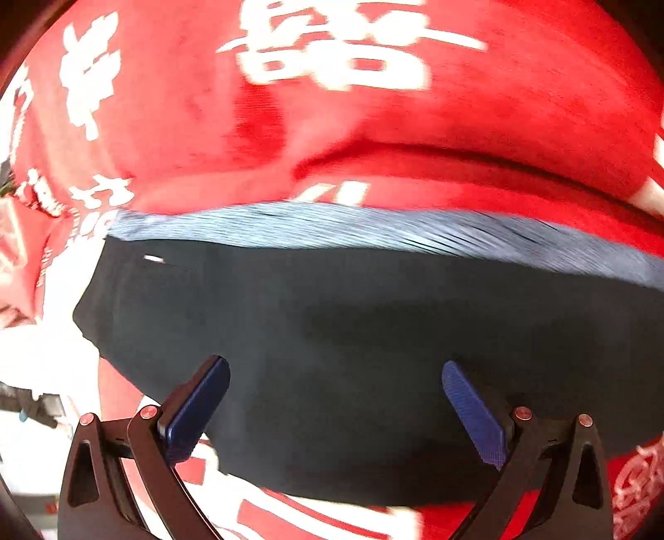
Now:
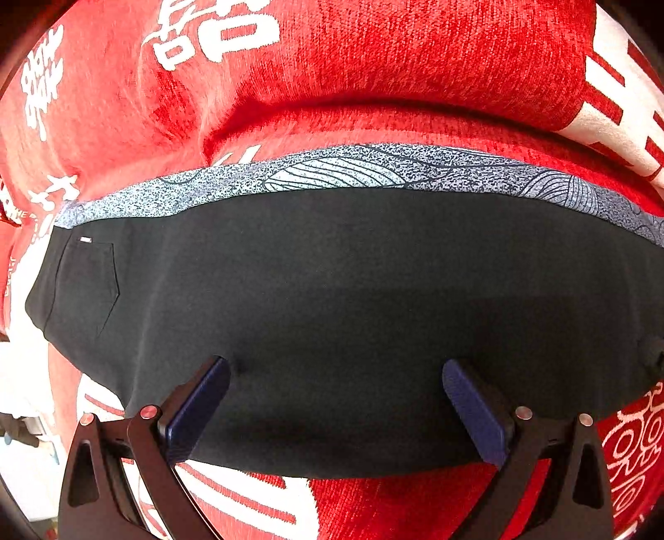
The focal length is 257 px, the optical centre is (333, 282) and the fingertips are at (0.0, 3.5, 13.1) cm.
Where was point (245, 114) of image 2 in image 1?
[352, 148]
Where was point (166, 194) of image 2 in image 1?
[258, 226]
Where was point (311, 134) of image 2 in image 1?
[423, 181]
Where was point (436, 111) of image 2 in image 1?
[533, 173]
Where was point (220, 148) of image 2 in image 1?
[312, 175]
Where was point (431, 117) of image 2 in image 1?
[528, 178]
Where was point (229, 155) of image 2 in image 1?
[327, 188]
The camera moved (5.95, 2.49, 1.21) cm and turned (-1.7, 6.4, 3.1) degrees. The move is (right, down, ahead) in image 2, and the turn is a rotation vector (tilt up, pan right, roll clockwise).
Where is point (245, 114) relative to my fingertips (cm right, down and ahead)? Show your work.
In image 1: (352, 148)
Lens distortion: too large to triangulate
Estimated depth: about 16.6 cm
Right of the camera: about -7.2 cm
Down from the camera: about -13.6 cm
From the fingertips = (right, down, depth) - fingertips = (-7.2, -13.6, 16.6) - (0.0, 3.5, 13.1) = (-7.2, -17.1, 3.5) cm
If I closed now, would that point be between the fingertips? no
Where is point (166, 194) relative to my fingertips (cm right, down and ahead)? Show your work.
In image 1: (258, 226)
Lens distortion: too large to triangulate
Estimated depth: about 17.3 cm
Right of the camera: about -14.1 cm
Down from the camera: about -7.4 cm
From the fingertips = (right, down, depth) - fingertips = (-14.1, -7.4, 17.3) - (0.0, 3.5, 13.1) = (-14.1, -10.9, 4.2) cm
If I closed now, would that point be between the fingertips? no
